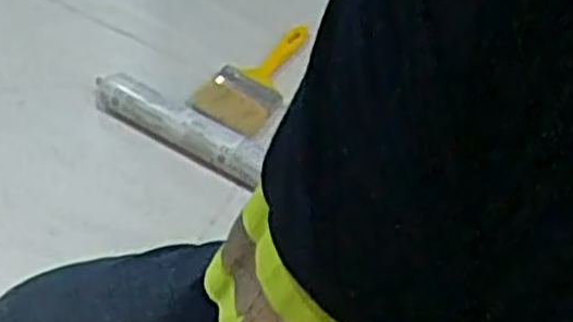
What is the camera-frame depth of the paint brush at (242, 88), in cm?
114.6
